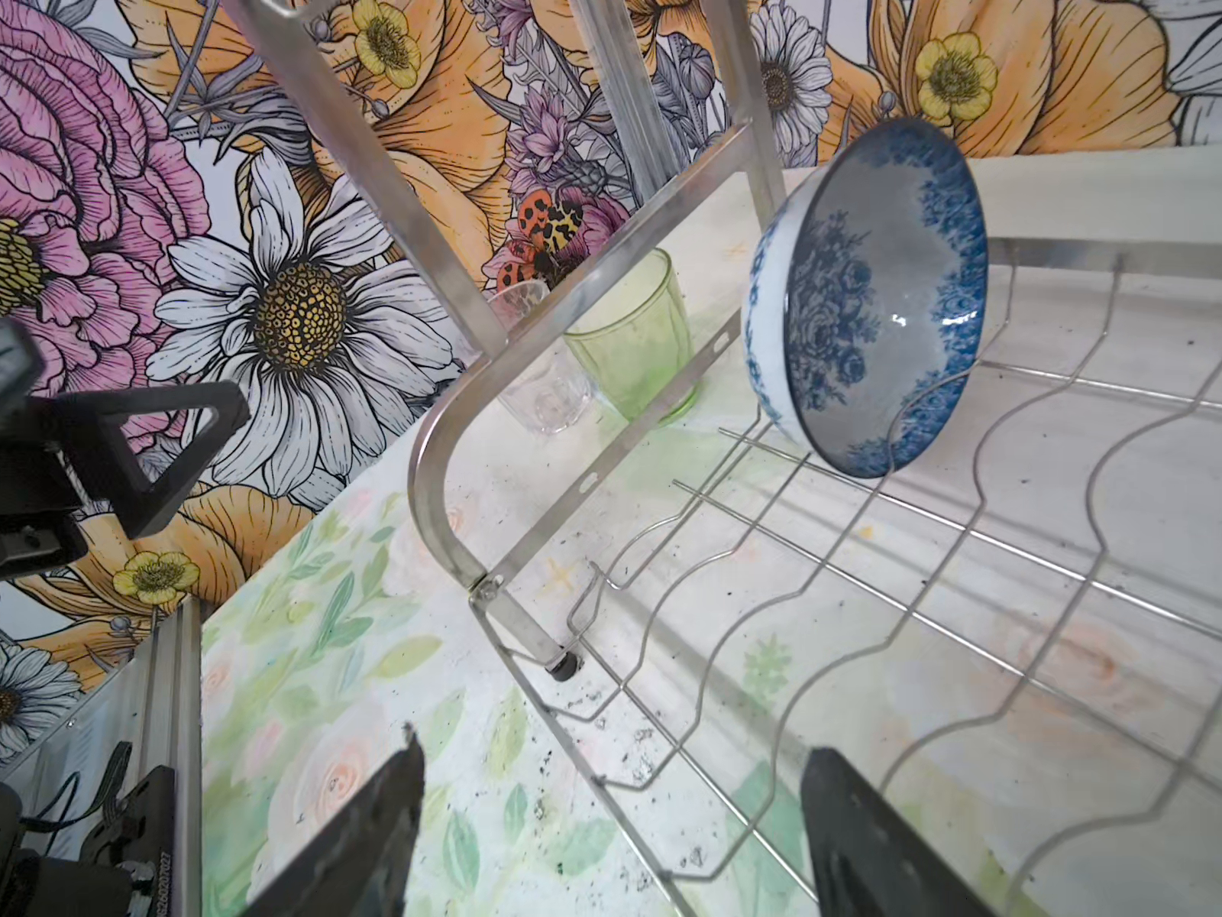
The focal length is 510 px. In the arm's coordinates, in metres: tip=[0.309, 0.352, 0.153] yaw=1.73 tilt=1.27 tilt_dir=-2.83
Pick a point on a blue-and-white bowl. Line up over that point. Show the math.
Blue-and-white bowl: at (870, 318)
Spot straight below the gripper: (780, 893)
Offset right in the image ≈ 0.103 m
Offset up in the image ≈ 0.189 m
Image right, in the arm's axes = (cos(yaw), sin(yaw)) = (cos(1.73), sin(1.73)) = (-0.159, 0.987)
Image up, in the arm's axes = (-sin(yaw), cos(yaw)) = (-0.987, -0.159)
Move = offset right · image right + offset up · image up = 0.103 · (-0.159, 0.987) + 0.189 · (-0.987, -0.159) = (-0.203, 0.072) m
Goal = tip + move = (0.309, 0.352) + (-0.203, 0.072) = (0.106, 0.424) m
Length of the move = √((-0.203)² + 0.072²) = 0.215 m
Lined up already (within 0.02 m)? 0.215 ≥ 0.02, so no
